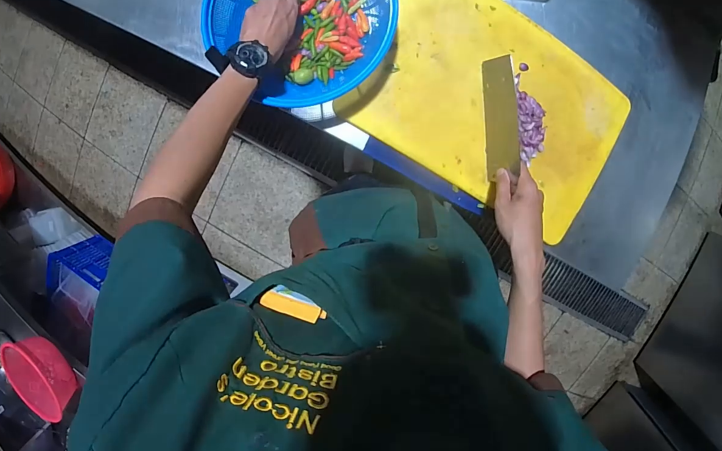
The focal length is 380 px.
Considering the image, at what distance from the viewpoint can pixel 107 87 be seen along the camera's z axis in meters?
1.341

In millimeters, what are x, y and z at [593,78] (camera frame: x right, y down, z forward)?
(394, -231, 503)

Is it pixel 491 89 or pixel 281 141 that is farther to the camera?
pixel 281 141

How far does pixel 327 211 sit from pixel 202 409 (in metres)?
0.369

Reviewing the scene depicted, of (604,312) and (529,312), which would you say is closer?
(529,312)

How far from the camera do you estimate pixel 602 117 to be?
51.9cm

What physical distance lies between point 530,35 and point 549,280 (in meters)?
1.210

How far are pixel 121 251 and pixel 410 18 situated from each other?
1.646ft

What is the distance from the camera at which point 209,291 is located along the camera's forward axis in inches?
11.05

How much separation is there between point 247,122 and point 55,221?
3.375 feet

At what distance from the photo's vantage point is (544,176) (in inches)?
21.71

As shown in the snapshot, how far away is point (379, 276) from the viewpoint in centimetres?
32.8

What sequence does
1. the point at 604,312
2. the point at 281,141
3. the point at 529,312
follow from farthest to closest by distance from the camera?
the point at 604,312 > the point at 281,141 > the point at 529,312

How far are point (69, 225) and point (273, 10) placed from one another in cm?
155.9

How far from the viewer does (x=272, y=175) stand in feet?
4.556

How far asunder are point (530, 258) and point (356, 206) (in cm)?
24.3

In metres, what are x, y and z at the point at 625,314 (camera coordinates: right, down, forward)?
(1.307, 0.495, 1.490)

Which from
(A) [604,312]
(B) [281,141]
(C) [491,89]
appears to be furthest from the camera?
(A) [604,312]

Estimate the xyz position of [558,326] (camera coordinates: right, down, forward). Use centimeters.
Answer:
(90.6, 49.3, 152.1)

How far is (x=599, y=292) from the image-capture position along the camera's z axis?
4.798ft

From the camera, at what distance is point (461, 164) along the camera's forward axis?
55.2 cm

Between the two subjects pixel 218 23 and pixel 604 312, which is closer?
pixel 218 23

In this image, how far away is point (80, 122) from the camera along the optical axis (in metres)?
1.370
